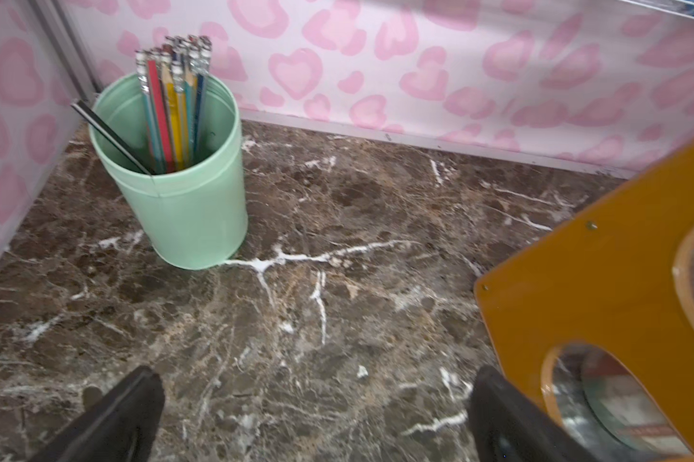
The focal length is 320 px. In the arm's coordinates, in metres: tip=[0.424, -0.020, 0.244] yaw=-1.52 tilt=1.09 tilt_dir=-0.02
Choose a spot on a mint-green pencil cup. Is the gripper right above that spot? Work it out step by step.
Mint-green pencil cup: at (182, 193)
Going straight down, the gripper lands at: (278, 423)
Gap right in the image: about -0.081 m
Gap up in the image: about 0.120 m
Image right, in the arm's axes = (cos(yaw), sin(yaw)) = (cos(-1.52), sin(-1.52)) = (0.051, -0.999)
Image up, in the arm's axes = (-sin(yaw), cos(yaw)) = (0.999, 0.051)
Move = gap right * image right + gap up * image up = -0.081 * (0.051, -0.999) + 0.120 * (0.999, 0.051) = (0.116, 0.087) m
New position = tip + move = (0.424, -0.020) + (0.116, 0.087) = (0.540, 0.067) m
Distance to move = sqrt(0.116^2 + 0.087^2) = 0.145 m
Lined up (within 0.02 m)? 0.145 >= 0.02, so no
